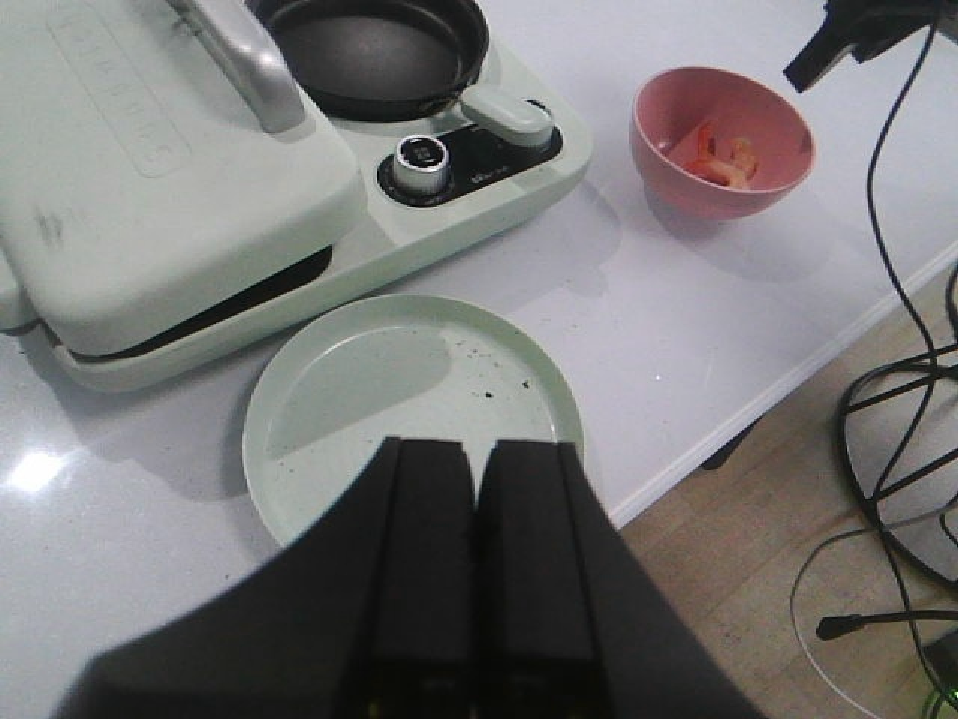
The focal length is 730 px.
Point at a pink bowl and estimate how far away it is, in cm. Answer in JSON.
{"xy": [683, 98], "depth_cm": 57.2}
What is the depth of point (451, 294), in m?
0.480
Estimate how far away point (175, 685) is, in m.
0.060
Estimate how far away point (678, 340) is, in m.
0.487
